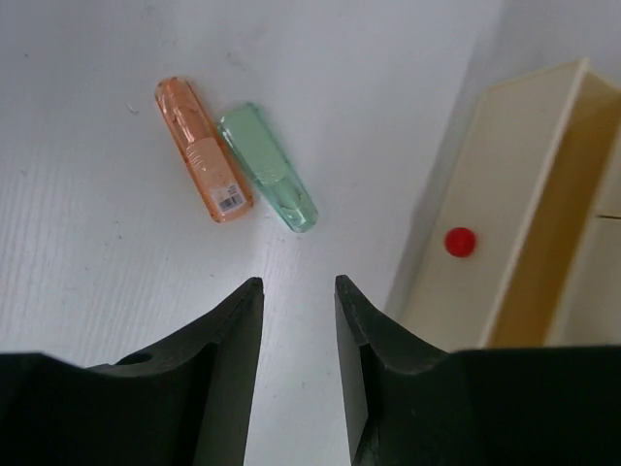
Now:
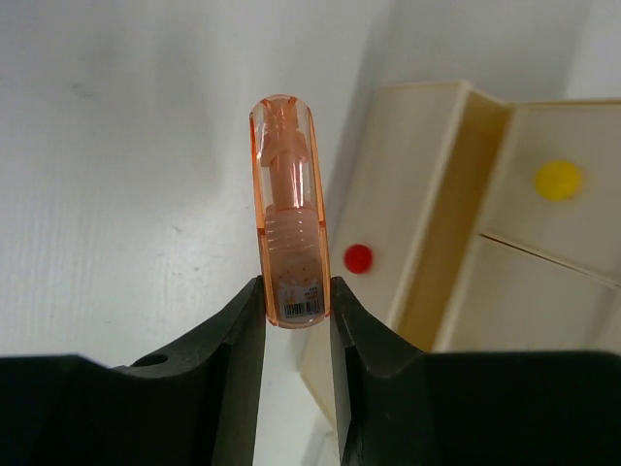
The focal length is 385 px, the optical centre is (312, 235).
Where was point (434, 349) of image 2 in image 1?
[543, 344]
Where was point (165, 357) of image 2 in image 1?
on the gripper
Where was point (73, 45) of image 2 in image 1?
[234, 21]
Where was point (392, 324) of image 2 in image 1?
[501, 301]
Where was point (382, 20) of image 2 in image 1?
[490, 31]
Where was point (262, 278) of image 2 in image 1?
on the gripper
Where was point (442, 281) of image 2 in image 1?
[552, 271]
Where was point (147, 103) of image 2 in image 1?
[282, 75]
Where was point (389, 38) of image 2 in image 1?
[495, 47]
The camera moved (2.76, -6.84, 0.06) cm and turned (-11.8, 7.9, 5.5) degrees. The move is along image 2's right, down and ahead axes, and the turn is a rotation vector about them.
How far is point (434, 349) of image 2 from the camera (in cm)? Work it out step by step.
Match in image 1: (543, 344)
Lens distortion: small
Without the rotation = (543, 344) rotated by (11.8, -7.9, -5.5) degrees = (475, 240)
Shift in y = 240 − 349 = -109 px
Pixels from centre = 240 − 235 = 5 px
Depth = (focal length × move down − pixels from centre × move ahead) / shift = (385 × (-6.84) − 5 × 0.06) / (-109) = (-2633.4 − 0.3) / (-109) = -2633.7 / (-109) = 24.2 cm
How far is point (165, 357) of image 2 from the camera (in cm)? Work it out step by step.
Match in image 1: it moves with the camera, so can't triangulate
Estimated depth ≈ 7.5 cm
